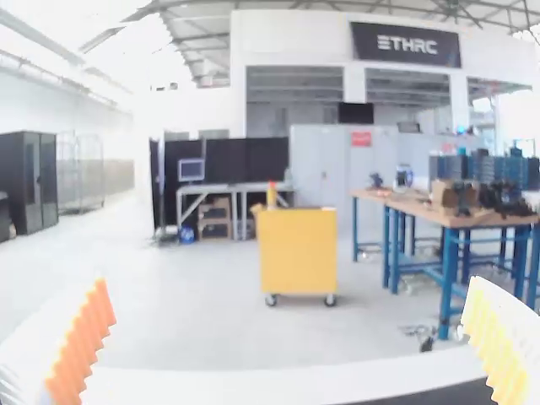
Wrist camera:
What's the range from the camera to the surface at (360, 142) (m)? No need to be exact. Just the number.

8.0

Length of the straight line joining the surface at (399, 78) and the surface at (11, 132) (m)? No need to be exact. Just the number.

7.5

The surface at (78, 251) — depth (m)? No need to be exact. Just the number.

6.6

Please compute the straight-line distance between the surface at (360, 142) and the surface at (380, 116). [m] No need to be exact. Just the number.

1.0

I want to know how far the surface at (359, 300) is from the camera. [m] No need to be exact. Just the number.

4.6

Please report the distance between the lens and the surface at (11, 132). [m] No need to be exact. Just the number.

7.1

